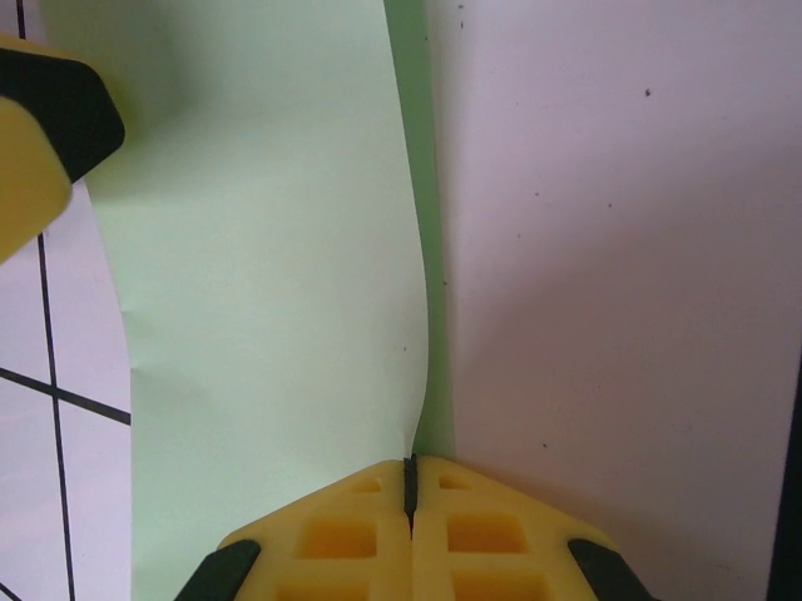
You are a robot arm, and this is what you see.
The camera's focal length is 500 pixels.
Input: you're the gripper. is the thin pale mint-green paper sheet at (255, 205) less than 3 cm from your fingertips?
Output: no
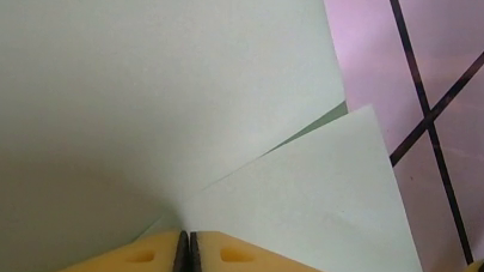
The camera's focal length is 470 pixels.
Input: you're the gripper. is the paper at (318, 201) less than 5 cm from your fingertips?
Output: yes
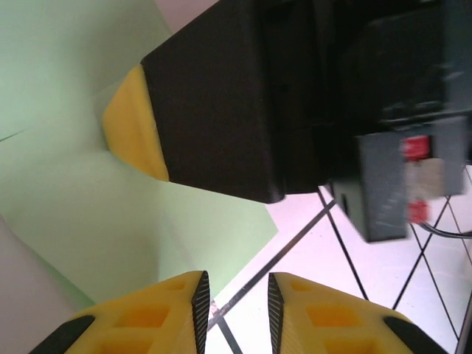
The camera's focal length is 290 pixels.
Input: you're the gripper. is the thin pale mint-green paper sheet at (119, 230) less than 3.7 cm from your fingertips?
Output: no
